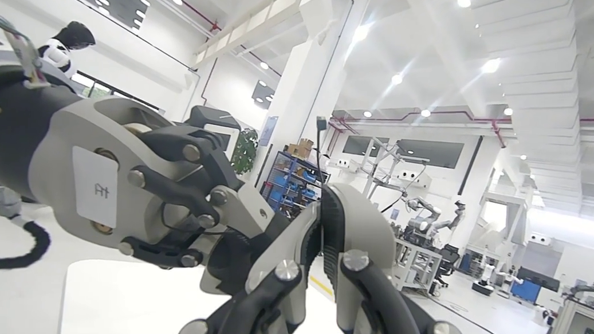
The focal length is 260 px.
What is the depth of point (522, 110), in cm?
499.9
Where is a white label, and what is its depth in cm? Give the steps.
Pixel: (95, 172)
Edges: (74, 186), (116, 188)
Size in the image = √((116 − 74)² + (188 − 186)²) = 42 px
Actual size ≈ 2.0 cm
Distance = focal length × actual size / size in the image = 260 × 2.0 / 42 = 12.4 cm
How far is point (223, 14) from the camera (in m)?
7.012
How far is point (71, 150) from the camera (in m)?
0.113
